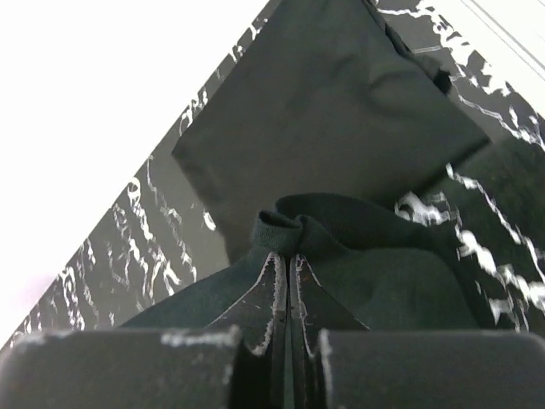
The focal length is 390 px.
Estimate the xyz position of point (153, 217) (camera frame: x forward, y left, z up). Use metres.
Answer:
(0.480, 0.143, -0.016)

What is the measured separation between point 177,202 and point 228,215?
0.109 metres

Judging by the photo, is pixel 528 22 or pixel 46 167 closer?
pixel 528 22

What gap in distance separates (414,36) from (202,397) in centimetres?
31.6

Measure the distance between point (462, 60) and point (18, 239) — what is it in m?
0.546

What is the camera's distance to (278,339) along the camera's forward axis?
0.074 m

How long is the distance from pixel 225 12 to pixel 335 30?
0.129 m

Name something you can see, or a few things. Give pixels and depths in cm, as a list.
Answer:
- bunched hem [310,230]: 16.2 cm

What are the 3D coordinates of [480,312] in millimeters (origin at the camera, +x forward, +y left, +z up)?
(245, -135, -70)

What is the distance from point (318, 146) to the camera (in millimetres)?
312

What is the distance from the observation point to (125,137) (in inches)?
18.03

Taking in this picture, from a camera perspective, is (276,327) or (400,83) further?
(400,83)

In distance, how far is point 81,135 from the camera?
1.401 ft

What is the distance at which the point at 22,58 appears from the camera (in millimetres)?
334

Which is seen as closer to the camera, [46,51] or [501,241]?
[501,241]

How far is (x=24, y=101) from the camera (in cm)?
36.6

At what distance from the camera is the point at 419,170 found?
10.52 inches

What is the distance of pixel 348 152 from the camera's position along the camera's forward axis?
295 millimetres
